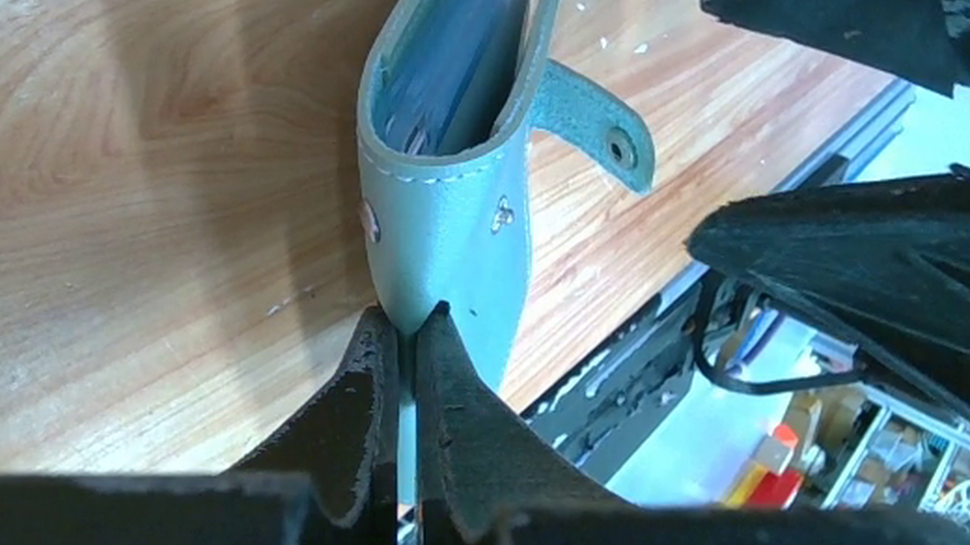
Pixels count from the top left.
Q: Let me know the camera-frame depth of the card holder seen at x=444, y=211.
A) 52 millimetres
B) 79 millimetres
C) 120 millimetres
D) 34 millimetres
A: C
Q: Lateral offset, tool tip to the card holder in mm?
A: Right: 5 millimetres
